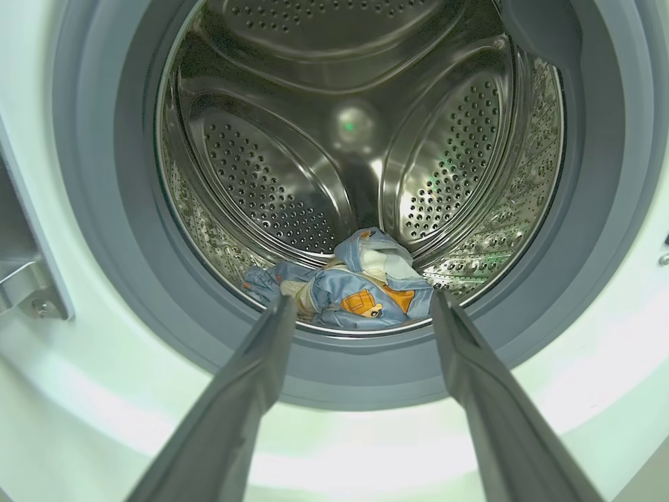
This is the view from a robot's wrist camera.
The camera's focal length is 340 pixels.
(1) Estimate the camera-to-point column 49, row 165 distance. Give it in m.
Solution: 0.163 m
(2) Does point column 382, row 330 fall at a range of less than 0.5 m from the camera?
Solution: yes
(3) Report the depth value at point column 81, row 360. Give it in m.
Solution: 0.225 m
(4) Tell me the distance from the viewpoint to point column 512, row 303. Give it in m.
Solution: 0.245 m
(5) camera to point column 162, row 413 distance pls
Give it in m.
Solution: 0.252 m
